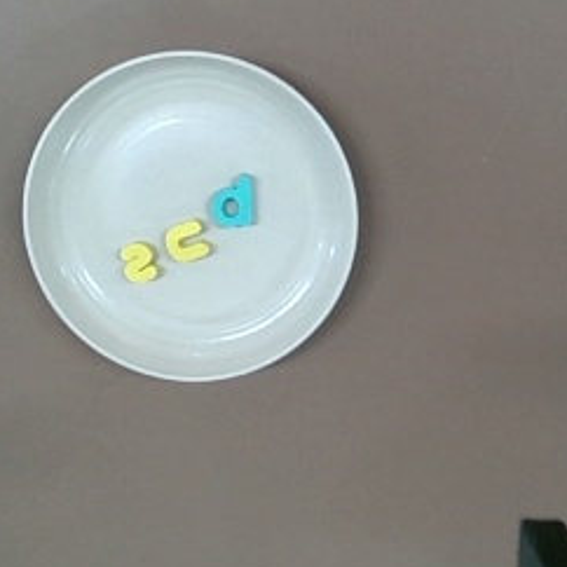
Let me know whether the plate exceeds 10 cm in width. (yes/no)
Yes.
